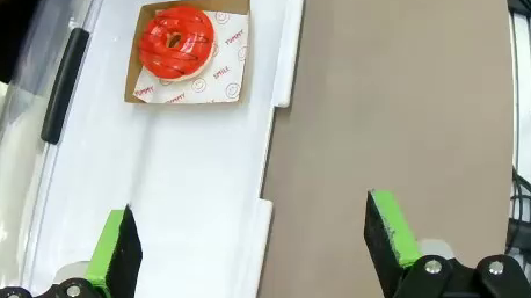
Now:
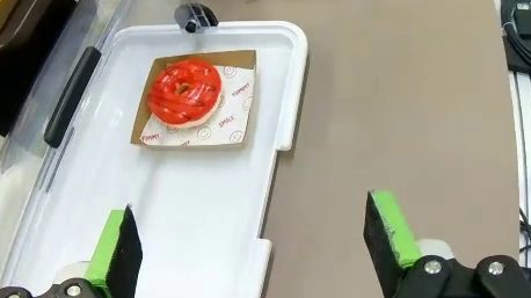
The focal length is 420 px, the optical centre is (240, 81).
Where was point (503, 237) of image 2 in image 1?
[494, 199]
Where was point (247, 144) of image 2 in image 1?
[243, 98]
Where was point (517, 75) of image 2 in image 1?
[515, 17]
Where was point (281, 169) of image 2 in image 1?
[279, 126]
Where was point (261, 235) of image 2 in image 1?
[261, 195]
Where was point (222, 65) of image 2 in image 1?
[213, 10]
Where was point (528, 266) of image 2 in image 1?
[515, 217]
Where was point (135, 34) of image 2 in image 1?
out of view
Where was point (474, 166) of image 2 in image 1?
[471, 126]
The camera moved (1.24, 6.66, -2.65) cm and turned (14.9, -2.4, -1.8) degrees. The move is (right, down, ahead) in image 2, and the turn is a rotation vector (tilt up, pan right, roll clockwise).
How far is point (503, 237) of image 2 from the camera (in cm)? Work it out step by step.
Same point in image 1: (494, 199)
Lens distortion: too large to triangulate
Estimated depth ≈ 34.1 cm
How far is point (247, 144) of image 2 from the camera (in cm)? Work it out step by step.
Same point in image 1: (243, 98)
Lens distortion: small
Corrected for the turn = (243, 98) rotated by (-14.9, 2.4, 1.8) degrees = (259, 212)
Disparity in y = 212 - 144 = 68 px
Pixels from centre = 212 - 81 = 131 px
Depth = (focal length · move down - pixels from centre · move ahead) / disparity = (420 · 6.66 - 131 · (-2.65)) / 68 = (2797.2 - (-347.15)) / 68 = 3144.35 / 68 = 46.2 cm
